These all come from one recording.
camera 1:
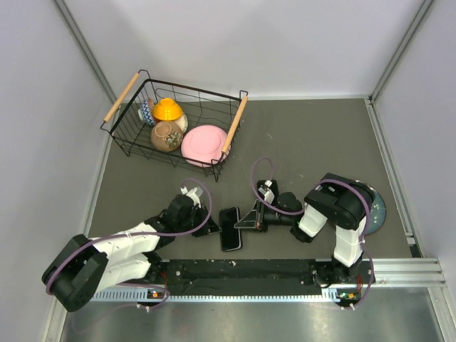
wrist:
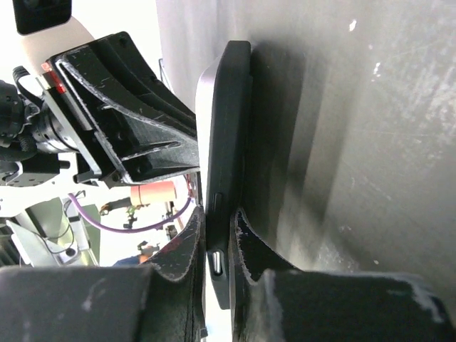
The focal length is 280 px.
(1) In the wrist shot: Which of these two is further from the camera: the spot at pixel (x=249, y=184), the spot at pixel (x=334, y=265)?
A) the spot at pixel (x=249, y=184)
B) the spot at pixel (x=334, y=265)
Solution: A
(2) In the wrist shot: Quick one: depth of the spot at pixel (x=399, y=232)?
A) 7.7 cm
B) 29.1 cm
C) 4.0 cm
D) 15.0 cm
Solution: A
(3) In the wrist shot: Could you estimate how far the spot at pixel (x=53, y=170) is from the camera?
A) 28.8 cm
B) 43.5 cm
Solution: A
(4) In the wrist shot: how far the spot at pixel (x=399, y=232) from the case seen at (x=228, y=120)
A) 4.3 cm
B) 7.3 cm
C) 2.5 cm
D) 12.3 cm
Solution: B
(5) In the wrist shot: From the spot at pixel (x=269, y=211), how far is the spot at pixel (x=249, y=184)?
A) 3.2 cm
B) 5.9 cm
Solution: A
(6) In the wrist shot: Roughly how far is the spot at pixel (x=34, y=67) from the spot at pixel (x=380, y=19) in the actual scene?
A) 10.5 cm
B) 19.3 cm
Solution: B
